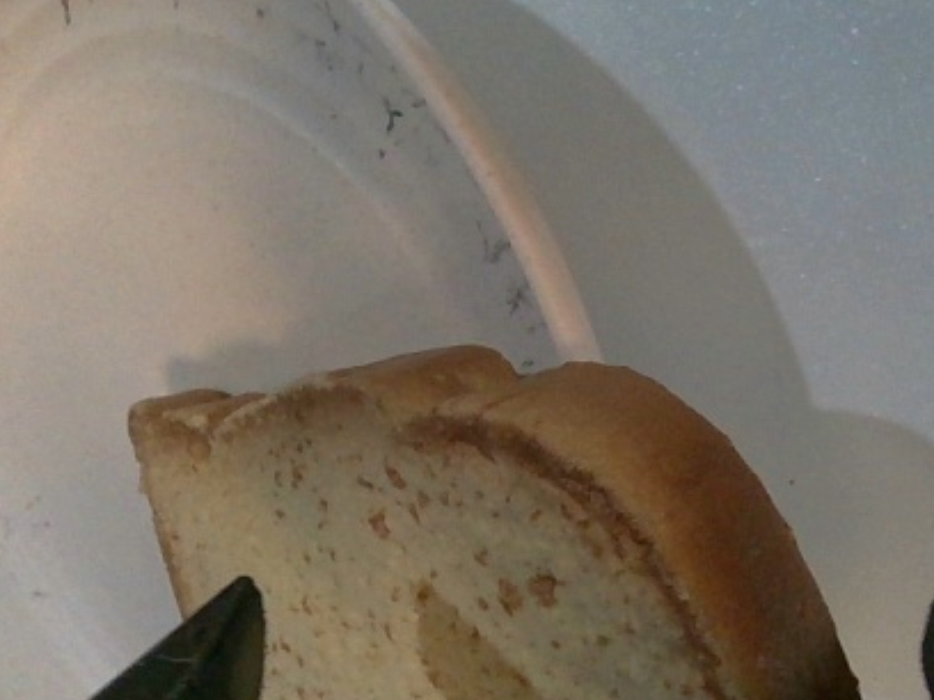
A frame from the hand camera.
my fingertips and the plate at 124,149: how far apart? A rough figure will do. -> 0.14 m
